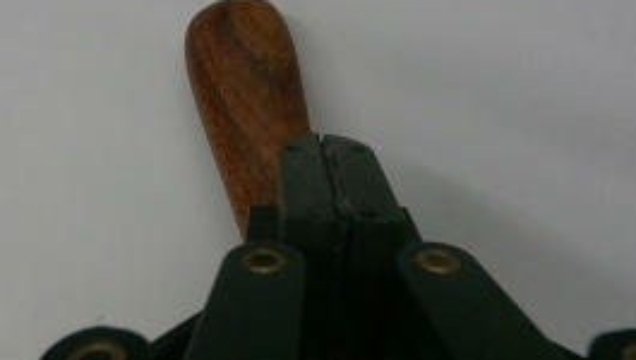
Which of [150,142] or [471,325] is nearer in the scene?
[471,325]

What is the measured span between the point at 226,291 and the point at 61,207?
0.319ft

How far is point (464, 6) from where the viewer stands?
155 mm

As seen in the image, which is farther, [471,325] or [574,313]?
[574,313]

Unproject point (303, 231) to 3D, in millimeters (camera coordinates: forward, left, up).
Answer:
(78, 2, -8)

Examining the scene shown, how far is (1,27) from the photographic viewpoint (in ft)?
0.524

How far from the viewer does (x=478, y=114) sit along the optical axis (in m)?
0.145

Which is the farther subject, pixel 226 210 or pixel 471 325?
pixel 226 210

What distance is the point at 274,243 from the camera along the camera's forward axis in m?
0.077

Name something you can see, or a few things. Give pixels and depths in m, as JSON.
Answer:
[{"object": "wooden brush", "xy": [248, 94], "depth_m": 0.115}]

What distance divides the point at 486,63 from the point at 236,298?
0.370 feet

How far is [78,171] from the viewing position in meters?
0.145

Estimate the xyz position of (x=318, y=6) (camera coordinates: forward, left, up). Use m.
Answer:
(0.157, 0.000, 0.053)

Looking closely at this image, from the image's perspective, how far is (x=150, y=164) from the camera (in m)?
0.145

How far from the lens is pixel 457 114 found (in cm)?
14.6

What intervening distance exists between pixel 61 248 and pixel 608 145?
0.487 feet

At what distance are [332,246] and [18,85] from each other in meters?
0.127

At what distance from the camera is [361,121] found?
14.6 cm
